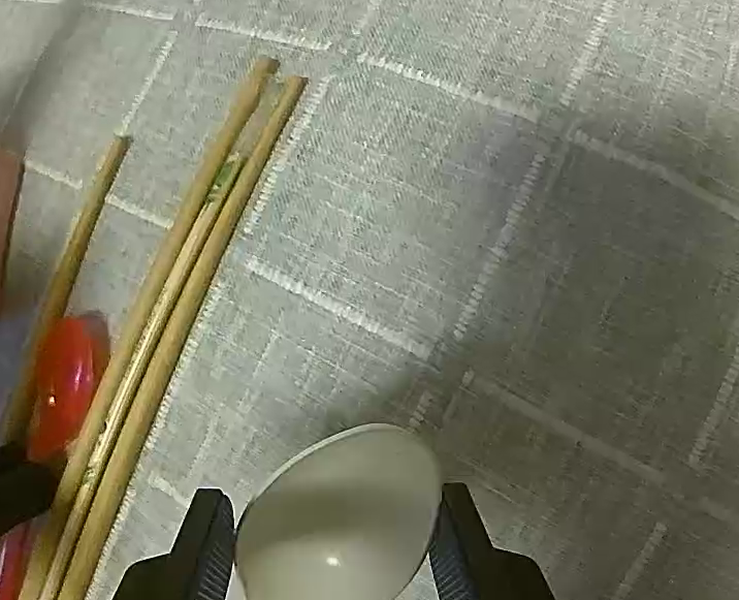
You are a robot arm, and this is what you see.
Point to a white spoon, then give the depth in m. [341, 534], 0.112 m
Give the pixel coordinates of a red spoon. [67, 380]
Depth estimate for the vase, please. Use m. Not in frame.
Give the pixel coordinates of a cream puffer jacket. Not in the image.
